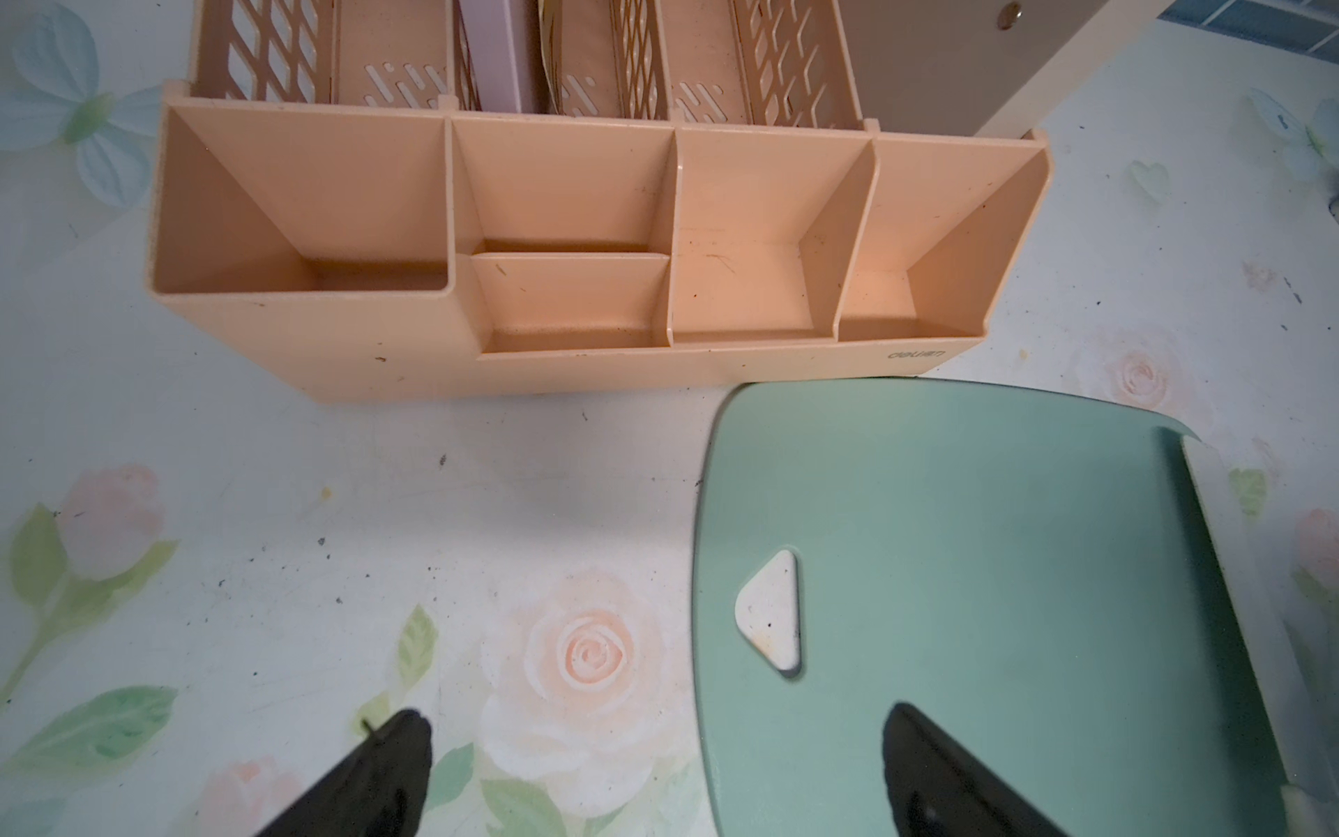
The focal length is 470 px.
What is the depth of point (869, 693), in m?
0.23
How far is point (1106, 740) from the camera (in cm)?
25.1
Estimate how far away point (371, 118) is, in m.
0.15
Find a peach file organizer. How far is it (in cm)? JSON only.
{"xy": [376, 347], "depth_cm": 17.3}
